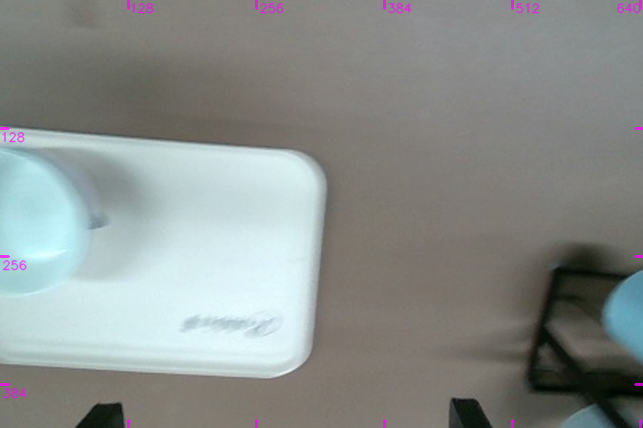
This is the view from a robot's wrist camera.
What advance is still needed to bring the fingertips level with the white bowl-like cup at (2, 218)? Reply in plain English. Estimated 0.297 metres.
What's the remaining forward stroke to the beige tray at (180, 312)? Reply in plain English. 0.342 metres in the pointing direction.
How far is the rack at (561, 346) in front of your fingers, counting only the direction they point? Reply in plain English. Around 0.320 metres forward.
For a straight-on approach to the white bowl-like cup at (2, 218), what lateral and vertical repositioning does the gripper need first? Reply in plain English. Approximately 0.261 metres left and 0.023 metres up.
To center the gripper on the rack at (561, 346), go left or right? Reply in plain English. It's right for the rack at (561, 346).
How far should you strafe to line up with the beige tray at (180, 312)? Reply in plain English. I'd say 0.125 metres left.
